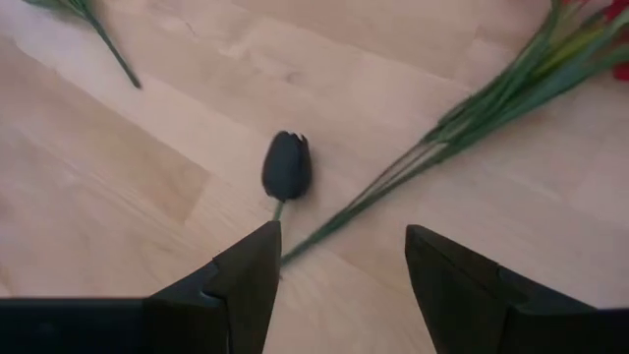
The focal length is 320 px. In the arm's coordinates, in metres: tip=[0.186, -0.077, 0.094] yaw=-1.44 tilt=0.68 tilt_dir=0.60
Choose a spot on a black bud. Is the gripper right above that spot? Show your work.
Black bud: at (286, 163)
Where the gripper would land: (387, 243)
Error right in the picture ≈ -0.058 m
Error up in the picture ≈ 0.050 m
Picture right, in the arm's axes = (cos(yaw), sin(yaw)) = (cos(-1.44), sin(-1.44)) = (0.130, -0.991)
Picture up, in the arm's axes = (-sin(yaw), cos(yaw)) = (0.991, 0.130)
Move = error right · picture right + error up · picture up = -0.058 · (0.130, -0.991) + 0.050 · (0.991, 0.130) = (0.042, 0.064) m
New position = tip + move = (0.186, -0.077) + (0.042, 0.064) = (0.228, -0.013) m
Distance to move = √(0.042² + 0.064²) = 0.077 m
Lined up (within 0.02 m)? 0.077 ≥ 0.02, so no
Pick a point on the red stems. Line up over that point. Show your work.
Red stems: at (442, 139)
Where the gripper would land: (387, 243)
Error right in the picture ≈ 0.039 m
Error up in the picture ≈ 0.064 m
Picture right, in the arm's axes = (cos(yaw), sin(yaw)) = (cos(-1.44), sin(-1.44)) = (0.130, -0.991)
Picture up, in the arm's axes = (-sin(yaw), cos(yaw)) = (0.991, 0.130)
Move = error right · picture right + error up · picture up = 0.039 · (0.130, -0.991) + 0.064 · (0.991, 0.130) = (0.068, -0.030) m
New position = tip + move = (0.186, -0.077) + (0.068, -0.030) = (0.254, -0.107) m
Distance to move = √(0.068² + (-0.030)²) = 0.074 m
Lined up before the move (within 0.02 m)? 0.074 ≥ 0.02, so no
